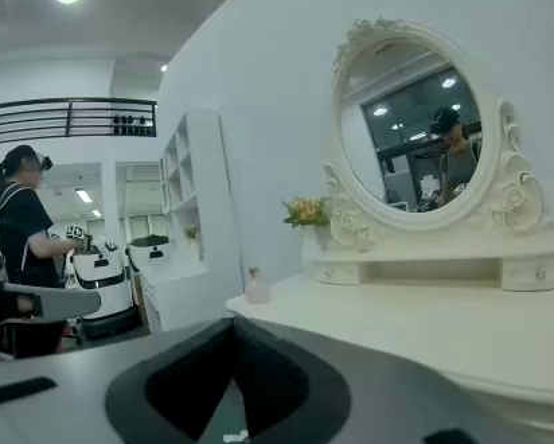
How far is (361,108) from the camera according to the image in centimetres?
65.9

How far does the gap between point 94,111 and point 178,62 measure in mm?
1776

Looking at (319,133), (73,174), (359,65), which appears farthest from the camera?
(73,174)

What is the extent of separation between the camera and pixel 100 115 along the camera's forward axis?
7.574 ft

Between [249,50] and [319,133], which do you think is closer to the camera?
[319,133]

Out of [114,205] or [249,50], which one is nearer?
[249,50]

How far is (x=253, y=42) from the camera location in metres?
0.992

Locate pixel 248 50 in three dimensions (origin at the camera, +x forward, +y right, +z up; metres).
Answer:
(1.036, -0.132, 1.068)

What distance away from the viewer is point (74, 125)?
201.3 cm

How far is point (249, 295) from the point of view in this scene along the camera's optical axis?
0.580 m

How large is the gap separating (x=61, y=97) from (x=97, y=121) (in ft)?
3.454

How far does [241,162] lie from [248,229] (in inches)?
16.59

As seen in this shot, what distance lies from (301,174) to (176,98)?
2.129 metres

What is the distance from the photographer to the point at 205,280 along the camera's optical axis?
3.761ft

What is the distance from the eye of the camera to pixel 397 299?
0.462 m

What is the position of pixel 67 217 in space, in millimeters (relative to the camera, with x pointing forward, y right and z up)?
(2828, -4252, 98)

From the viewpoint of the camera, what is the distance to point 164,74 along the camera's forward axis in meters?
2.373

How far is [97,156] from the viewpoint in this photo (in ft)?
7.099

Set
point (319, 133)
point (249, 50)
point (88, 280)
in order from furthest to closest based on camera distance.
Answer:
1. point (88, 280)
2. point (249, 50)
3. point (319, 133)

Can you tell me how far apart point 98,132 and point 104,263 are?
2.229 metres

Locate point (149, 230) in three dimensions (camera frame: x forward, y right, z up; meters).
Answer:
(3.706, -2.640, -0.189)

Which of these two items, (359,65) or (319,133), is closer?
(359,65)

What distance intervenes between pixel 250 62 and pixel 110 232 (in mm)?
2712
